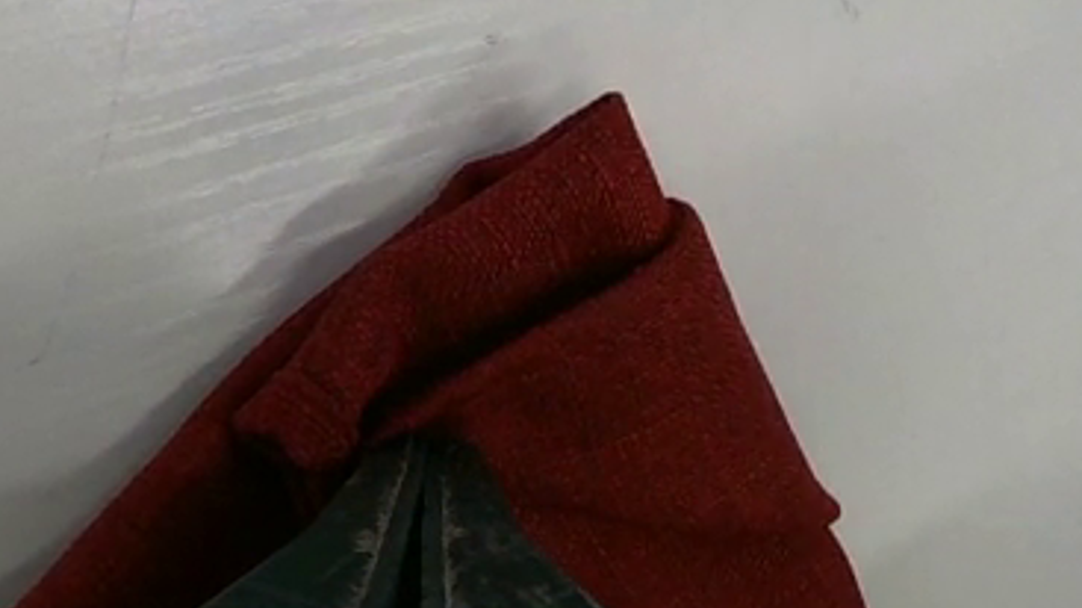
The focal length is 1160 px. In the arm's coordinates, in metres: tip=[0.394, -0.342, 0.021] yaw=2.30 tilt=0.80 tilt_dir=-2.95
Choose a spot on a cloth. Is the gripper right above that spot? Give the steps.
Cloth: pixel (611, 349)
Spot straight below the gripper: (398, 439)
Error right in the image: about 0.026 m
Error up in the image: about 0.012 m
Image right, in the arm's axes = (cos(yaw), sin(yaw)) = (cos(2.30), sin(2.30)) = (-0.666, 0.746)
Image up, in the arm's axes = (-sin(yaw), cos(yaw)) = (-0.746, -0.666)
Move = error right * image right + error up * image up = 0.026 * (-0.666, 0.746) + 0.012 * (-0.746, -0.666) = (-0.026, 0.011) m
Goal = tip + move = (0.394, -0.342) + (-0.026, 0.011) = (0.368, -0.331) m
Distance to move = sqrt((-0.026)^2 + 0.011^2) = 0.028 m
Lined up (within 0.02 m)? 0.028 >= 0.02, so no
